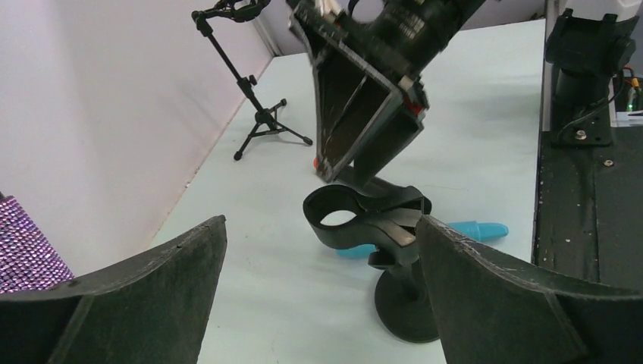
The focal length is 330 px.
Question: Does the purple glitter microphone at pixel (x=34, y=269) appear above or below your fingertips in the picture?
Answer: below

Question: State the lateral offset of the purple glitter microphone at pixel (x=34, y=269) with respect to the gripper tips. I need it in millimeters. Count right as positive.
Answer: -144

